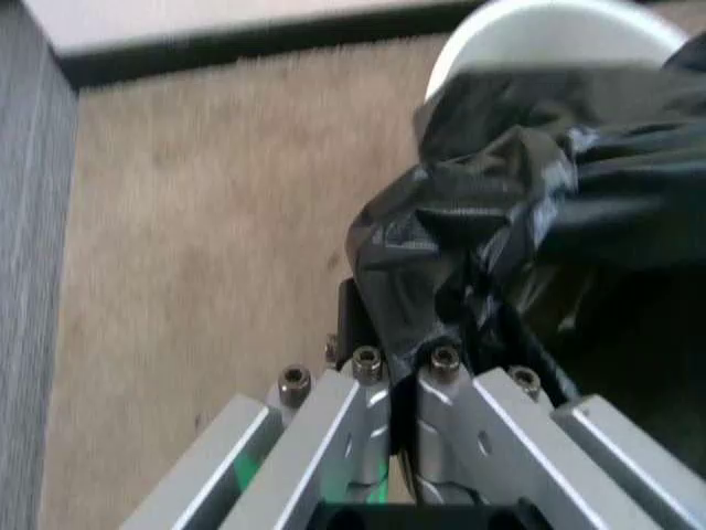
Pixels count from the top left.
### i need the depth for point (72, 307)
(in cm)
Around 46.2 centimeters.

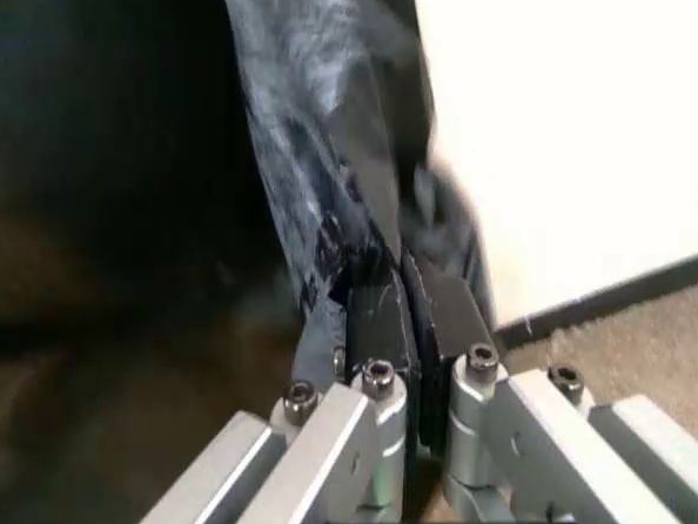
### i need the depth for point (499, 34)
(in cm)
Around 30.2 centimeters.

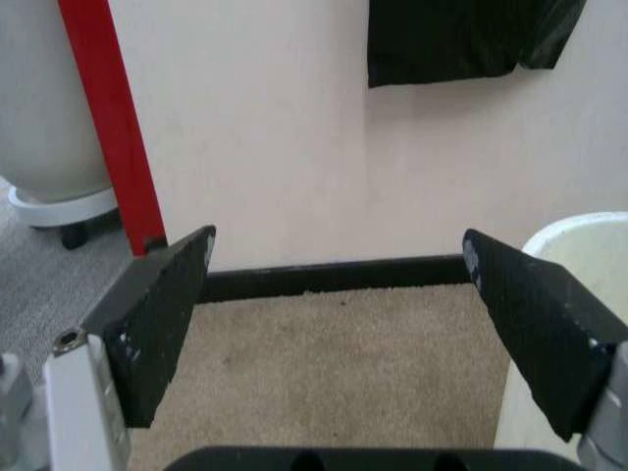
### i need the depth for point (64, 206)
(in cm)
Around 79.4 centimeters.

